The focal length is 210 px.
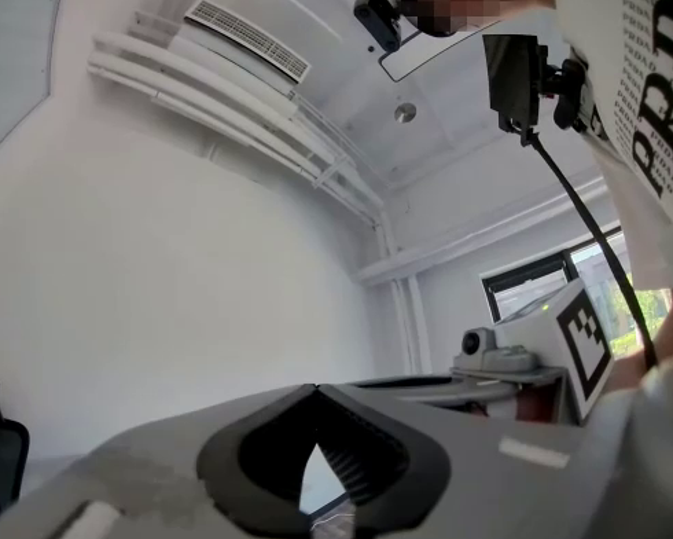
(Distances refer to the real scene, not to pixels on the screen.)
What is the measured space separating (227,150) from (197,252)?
0.936 meters

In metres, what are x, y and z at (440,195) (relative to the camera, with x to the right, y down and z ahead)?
(1.045, -0.728, 1.946)

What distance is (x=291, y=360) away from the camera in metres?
1.223

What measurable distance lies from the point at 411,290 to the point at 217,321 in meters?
1.616

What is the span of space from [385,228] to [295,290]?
3.533ft

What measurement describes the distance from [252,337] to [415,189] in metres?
2.094

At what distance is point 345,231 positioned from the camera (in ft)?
7.353

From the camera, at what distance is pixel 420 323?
1768mm

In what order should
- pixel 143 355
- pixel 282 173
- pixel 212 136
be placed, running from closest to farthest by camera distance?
pixel 143 355 → pixel 212 136 → pixel 282 173

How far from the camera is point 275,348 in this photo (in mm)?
1167

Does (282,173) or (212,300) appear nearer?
(212,300)

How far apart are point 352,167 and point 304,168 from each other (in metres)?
0.436

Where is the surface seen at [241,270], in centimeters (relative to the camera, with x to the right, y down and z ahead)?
(-57.3, 0.3, 116.2)

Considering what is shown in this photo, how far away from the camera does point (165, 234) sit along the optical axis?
86.6cm

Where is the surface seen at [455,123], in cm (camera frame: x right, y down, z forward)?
(122.3, -144.7, 172.3)

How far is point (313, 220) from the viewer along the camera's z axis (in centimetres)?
187.6

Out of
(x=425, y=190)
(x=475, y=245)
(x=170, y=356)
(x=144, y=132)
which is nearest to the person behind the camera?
(x=170, y=356)

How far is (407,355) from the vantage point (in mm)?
1752

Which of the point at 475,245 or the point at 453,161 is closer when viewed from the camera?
the point at 475,245

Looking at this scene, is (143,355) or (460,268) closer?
(143,355)

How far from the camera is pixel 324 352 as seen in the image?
1.453m

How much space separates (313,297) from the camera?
1554 mm

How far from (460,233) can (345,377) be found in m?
1.422
